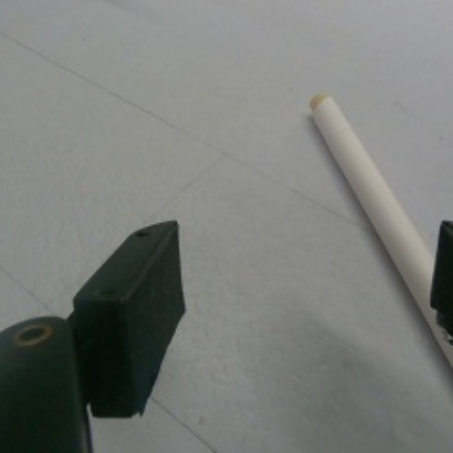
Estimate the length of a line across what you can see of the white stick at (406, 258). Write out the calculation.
Actual size ~ 1.2 cm
Edges: (395, 265), (426, 248)
Size in pixels = sqrt((426 - 395)**2 + (265 - 248)**2) = 35 px
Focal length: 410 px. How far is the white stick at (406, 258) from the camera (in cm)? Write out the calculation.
Distance = focal length * actual size / size in pixels = 410 * 1.2 / 35 = 14.1 cm
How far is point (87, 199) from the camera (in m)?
0.16
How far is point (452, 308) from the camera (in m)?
0.09
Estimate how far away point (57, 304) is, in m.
0.13
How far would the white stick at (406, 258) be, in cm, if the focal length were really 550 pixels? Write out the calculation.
Distance = focal length * actual size / size in pixels = 550 * 1.2 / 35 = 18.9 cm
